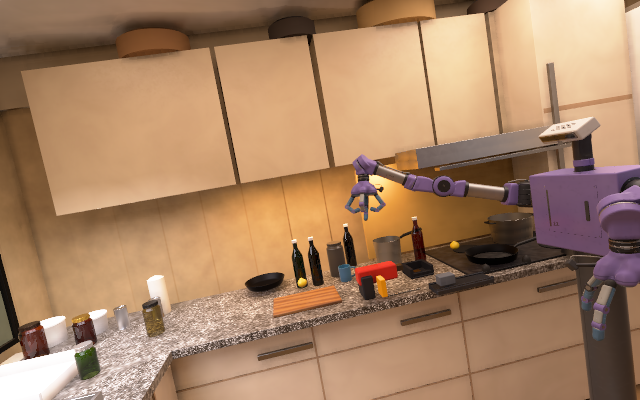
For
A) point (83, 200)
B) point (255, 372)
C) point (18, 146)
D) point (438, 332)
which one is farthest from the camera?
point (18, 146)

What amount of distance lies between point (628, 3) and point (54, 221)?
459.4 cm

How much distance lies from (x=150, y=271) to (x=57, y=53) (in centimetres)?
159.6

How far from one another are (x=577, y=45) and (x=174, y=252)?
9.919ft

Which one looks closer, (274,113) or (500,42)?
(274,113)

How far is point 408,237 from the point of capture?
7.657 ft

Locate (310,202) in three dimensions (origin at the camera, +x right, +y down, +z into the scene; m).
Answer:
(-0.073, 0.019, 2.507)

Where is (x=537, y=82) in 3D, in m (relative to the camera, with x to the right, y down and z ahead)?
(1.362, -0.736, 2.056)

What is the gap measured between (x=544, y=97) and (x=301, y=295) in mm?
1929

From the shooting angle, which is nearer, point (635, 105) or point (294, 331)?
point (294, 331)

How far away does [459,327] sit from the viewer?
1.77 meters

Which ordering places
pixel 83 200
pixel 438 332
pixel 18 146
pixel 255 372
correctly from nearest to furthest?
1. pixel 255 372
2. pixel 438 332
3. pixel 83 200
4. pixel 18 146

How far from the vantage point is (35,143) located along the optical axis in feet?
7.33

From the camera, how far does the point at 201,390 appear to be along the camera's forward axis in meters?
1.61

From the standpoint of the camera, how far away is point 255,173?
7.102 ft

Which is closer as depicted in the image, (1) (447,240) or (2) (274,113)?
(2) (274,113)

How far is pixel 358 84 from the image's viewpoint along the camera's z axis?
87.33 inches

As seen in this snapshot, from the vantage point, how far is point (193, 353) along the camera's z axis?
4.961ft

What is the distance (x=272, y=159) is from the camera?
217.4 cm

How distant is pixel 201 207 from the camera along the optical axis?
2.40 metres

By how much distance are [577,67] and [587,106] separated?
0.836ft

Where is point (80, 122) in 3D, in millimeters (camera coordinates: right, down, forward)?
(-1464, -474, 2007)

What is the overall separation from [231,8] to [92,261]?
1965 millimetres
